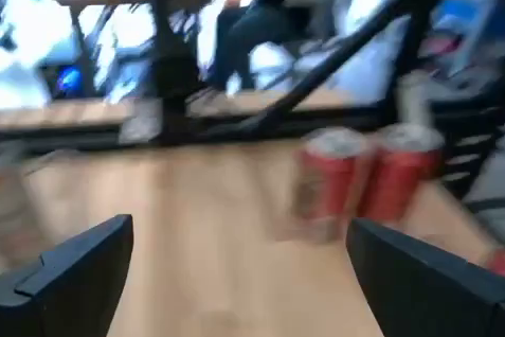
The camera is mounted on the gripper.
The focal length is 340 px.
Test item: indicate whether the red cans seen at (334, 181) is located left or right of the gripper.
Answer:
right
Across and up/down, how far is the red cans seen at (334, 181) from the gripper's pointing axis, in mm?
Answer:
right by 113 millimeters; down by 69 millimeters
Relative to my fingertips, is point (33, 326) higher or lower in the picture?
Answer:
lower
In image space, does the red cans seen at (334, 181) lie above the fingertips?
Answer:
yes
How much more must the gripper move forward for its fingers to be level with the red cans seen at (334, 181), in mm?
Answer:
224 millimeters
